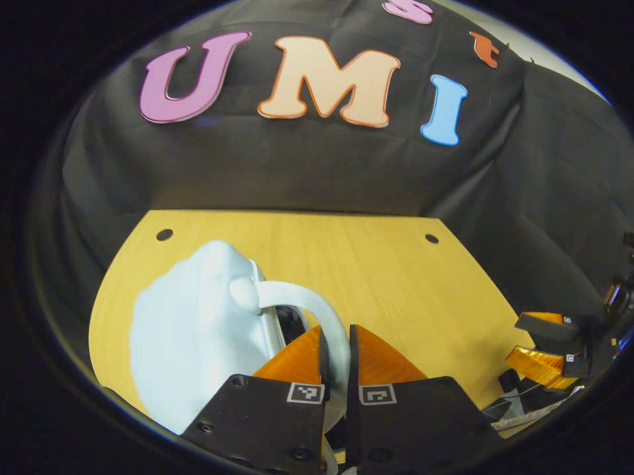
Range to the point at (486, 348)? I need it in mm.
310 mm
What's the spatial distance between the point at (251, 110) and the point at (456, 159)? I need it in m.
0.673 m
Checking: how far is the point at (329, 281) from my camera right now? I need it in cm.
46.1 cm
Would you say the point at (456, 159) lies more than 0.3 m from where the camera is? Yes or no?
Yes
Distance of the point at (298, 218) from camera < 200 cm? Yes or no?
Yes
